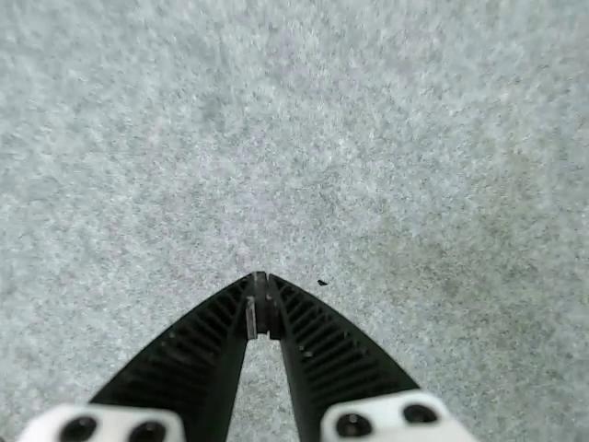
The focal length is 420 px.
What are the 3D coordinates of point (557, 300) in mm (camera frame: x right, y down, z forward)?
(165, 50, 252)

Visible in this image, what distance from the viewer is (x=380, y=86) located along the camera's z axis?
24.9cm

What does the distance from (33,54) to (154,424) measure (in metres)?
0.253

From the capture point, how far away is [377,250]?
0.834 ft

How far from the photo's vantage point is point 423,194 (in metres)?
0.249

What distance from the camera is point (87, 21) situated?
24.6 cm

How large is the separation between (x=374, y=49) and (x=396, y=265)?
13.0 cm

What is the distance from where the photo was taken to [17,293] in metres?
0.263

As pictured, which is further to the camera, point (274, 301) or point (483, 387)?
point (483, 387)

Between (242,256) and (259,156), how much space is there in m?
0.062

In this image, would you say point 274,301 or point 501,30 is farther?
point 501,30

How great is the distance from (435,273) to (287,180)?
0.348 feet

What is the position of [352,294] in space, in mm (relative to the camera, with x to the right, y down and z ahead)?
(42, 47, 258)

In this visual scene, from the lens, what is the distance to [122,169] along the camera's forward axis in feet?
0.833

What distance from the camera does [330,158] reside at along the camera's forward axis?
249 mm

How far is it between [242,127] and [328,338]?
0.173 meters

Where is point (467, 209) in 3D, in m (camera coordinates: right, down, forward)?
(0.109, -0.005, 0.249)

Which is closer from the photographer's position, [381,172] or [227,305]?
[227,305]

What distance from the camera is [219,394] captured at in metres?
0.091

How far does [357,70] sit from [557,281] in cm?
17.3

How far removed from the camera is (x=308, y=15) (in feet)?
0.805
